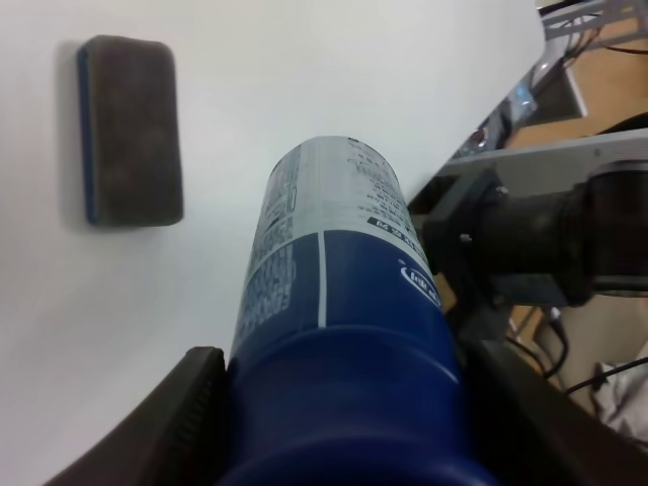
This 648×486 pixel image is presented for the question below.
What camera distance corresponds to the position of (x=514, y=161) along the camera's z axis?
2.291ft

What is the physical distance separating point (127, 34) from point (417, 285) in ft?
1.134

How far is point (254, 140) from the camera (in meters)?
0.467

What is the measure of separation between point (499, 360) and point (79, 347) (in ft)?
1.083

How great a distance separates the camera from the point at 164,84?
1.278ft

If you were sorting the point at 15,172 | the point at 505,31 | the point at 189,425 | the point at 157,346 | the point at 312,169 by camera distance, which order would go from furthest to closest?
the point at 505,31 > the point at 157,346 > the point at 15,172 > the point at 312,169 > the point at 189,425

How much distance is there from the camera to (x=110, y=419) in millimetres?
391

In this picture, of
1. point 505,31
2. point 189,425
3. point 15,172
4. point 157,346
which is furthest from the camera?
point 505,31

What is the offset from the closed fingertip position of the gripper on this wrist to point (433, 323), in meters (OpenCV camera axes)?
(0.016, -0.014, -0.009)

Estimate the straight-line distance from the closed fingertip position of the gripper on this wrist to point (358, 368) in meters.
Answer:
0.032

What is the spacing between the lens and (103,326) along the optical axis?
0.389m

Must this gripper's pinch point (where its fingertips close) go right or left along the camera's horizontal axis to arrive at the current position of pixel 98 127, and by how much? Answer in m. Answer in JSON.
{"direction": "left", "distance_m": 0.137}

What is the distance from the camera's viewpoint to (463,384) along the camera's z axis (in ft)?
0.342

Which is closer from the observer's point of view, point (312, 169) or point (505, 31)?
point (312, 169)

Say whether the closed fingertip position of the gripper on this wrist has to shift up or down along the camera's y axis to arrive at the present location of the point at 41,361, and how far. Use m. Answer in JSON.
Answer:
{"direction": "down", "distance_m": 0.041}

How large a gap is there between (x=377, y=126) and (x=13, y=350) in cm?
34.5

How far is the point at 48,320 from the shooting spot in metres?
0.366

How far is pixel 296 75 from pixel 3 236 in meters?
0.250

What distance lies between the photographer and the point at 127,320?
1.307 feet

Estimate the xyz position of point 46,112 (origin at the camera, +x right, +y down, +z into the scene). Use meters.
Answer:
(-0.165, -0.077, 0.366)

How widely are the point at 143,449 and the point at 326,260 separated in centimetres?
4.9

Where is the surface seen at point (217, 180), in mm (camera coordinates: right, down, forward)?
(-79, -46, 444)

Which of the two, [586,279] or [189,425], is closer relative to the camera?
[189,425]

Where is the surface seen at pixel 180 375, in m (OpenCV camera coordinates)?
(-0.024, 0.022, 0.103)

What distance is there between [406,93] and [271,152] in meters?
0.174

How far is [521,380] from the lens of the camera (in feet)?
0.321

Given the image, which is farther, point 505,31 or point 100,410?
point 505,31
